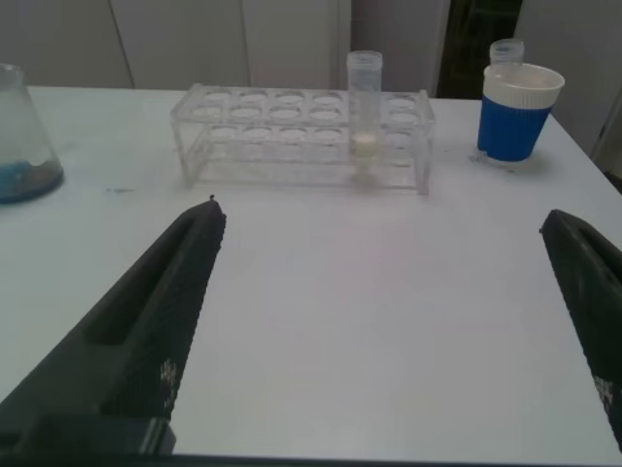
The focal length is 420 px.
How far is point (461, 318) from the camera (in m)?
0.295
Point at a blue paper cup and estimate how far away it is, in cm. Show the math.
Pixel: (522, 88)
Endpoints: (515, 162), (526, 63)
Apparent size = sqrt((526 - 515)^2 + (162 - 63)^2) = 100 px
True size: about 10.1 cm
Depth = focal length * true size / apparent size = 420 * 10.1 / 100 = 42.4 cm
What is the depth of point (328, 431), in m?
0.233
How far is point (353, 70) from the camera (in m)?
0.357
